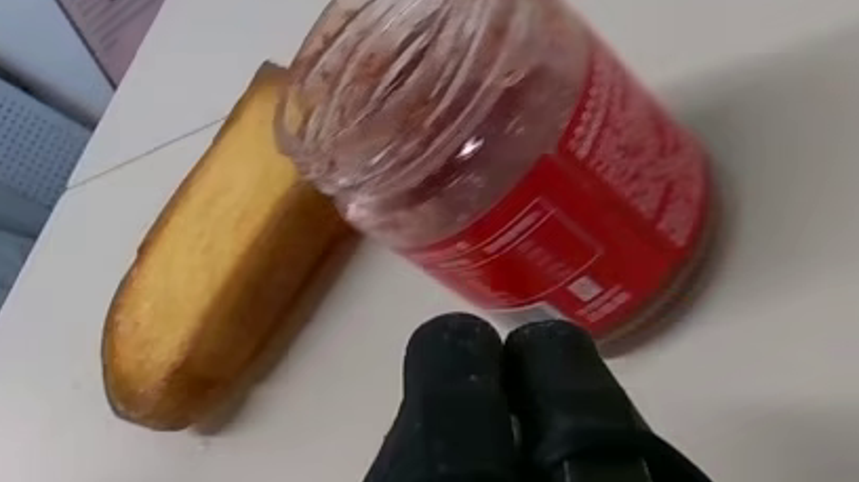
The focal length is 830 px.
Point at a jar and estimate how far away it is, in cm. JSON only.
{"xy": [468, 121], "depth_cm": 14.6}
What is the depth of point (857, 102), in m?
0.17
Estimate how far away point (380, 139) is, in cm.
15.0
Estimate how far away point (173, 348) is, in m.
0.29
